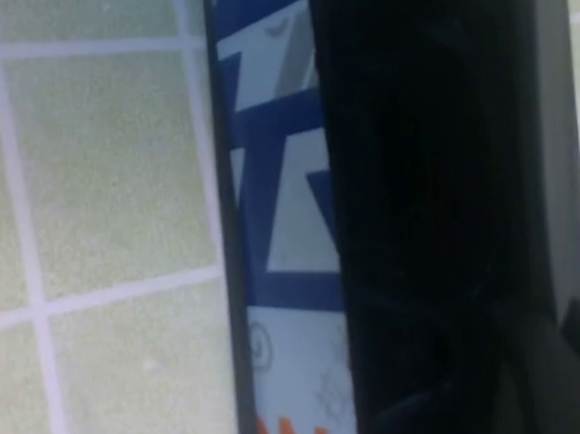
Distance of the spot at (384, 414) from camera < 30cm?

Yep.

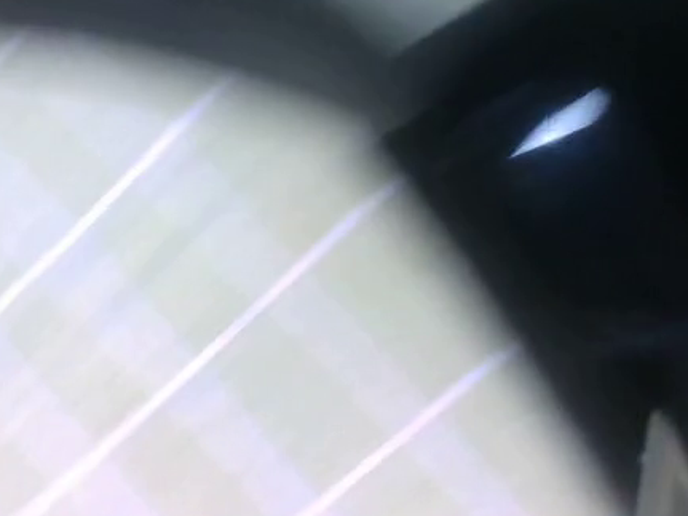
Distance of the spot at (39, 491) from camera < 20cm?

Nope.

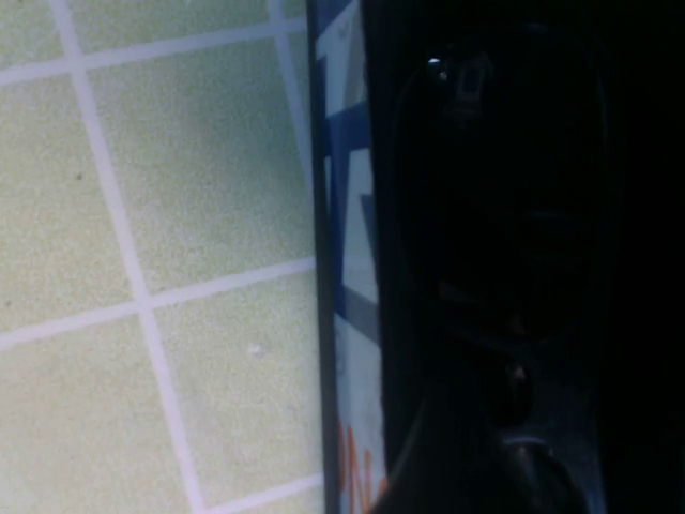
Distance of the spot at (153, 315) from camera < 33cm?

Yep.

